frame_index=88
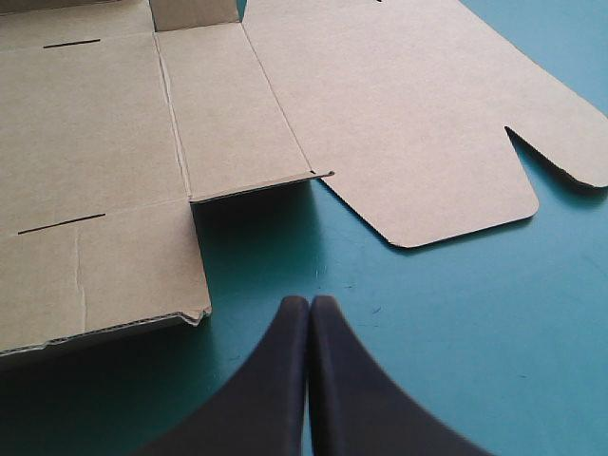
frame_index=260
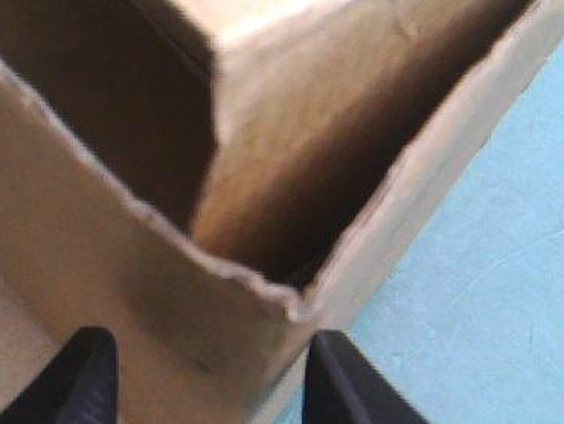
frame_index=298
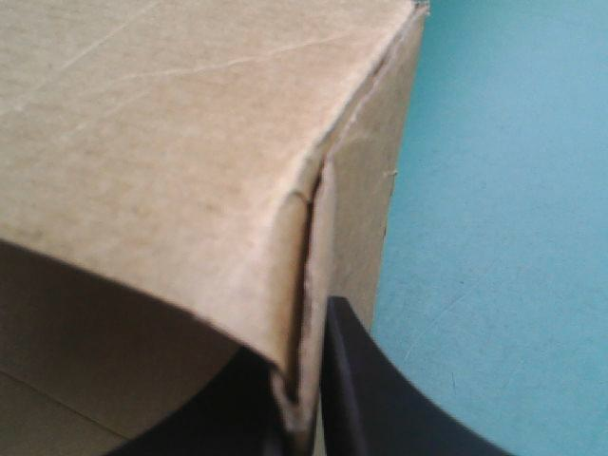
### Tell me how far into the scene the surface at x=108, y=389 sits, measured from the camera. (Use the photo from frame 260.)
I'd say 108 mm.

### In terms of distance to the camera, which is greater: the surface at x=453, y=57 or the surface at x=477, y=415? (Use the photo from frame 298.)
The surface at x=453, y=57 lies farther out.

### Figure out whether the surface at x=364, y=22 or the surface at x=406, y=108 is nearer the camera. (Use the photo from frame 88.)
Pretty sure it's the surface at x=406, y=108.

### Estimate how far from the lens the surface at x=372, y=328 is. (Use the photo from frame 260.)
The camera is 266 mm from the surface at x=372, y=328.

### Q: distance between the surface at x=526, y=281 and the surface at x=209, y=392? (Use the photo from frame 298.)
Close to 235 mm.

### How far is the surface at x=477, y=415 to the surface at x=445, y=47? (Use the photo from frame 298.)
approx 266 mm

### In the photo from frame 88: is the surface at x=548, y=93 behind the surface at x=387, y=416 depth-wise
yes

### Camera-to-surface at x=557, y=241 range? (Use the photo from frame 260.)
The camera is 286 mm from the surface at x=557, y=241.

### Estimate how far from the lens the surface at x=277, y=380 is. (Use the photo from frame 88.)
I'd estimate 80 mm.

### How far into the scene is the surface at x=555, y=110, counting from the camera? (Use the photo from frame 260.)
About 308 mm from the camera.

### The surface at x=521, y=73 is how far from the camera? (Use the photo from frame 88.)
Approximately 349 mm.

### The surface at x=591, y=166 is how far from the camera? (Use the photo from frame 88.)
About 280 mm.

